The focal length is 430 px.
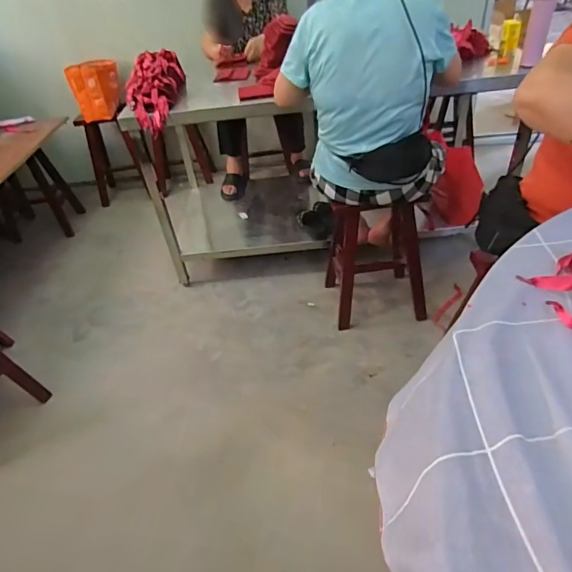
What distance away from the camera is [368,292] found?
6.430ft

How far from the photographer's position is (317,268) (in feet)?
6.819

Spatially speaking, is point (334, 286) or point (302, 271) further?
point (302, 271)

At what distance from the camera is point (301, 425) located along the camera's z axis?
145.0cm

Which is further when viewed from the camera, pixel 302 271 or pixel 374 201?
pixel 302 271

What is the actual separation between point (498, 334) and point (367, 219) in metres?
1.356

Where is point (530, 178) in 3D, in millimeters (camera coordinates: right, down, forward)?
(555, -245, 970)

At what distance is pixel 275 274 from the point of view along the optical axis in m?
2.114

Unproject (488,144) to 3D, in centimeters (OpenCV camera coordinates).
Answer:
(119.9, -83.7, 253.1)

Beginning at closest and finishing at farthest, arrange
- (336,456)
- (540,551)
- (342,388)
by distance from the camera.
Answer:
1. (540,551)
2. (336,456)
3. (342,388)

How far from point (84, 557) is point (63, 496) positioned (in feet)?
0.632

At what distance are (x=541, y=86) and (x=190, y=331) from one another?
59.13 inches

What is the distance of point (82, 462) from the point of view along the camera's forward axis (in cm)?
139.6

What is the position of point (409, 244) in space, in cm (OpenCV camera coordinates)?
(47.9, -16.0, 166.0)

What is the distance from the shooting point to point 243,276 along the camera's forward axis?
2109mm

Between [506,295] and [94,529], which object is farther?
[94,529]

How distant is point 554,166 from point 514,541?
839 millimetres

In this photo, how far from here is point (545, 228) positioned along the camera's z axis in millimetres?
673

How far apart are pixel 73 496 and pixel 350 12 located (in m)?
1.578

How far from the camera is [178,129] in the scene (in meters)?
2.307

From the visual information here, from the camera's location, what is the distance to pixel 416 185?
1.390 metres

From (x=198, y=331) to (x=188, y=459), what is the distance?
55.2 cm

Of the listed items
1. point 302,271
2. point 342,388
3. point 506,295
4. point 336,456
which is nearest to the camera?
point 506,295
